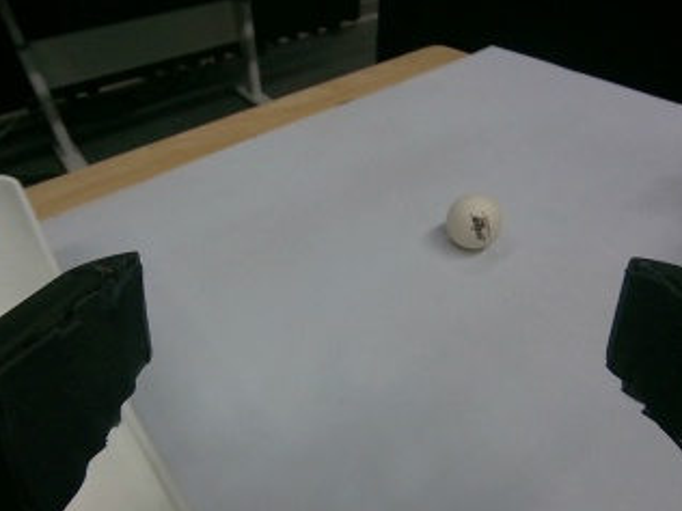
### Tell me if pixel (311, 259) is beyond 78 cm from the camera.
No.

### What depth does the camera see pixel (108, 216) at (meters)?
Maybe 0.39 m.

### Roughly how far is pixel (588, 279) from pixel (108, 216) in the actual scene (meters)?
That's roughly 0.38 m.

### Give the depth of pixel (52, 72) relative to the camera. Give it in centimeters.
147 cm from the camera.

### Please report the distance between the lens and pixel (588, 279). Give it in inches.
13 in or so.

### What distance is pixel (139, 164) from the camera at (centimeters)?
Close to 49 cm.

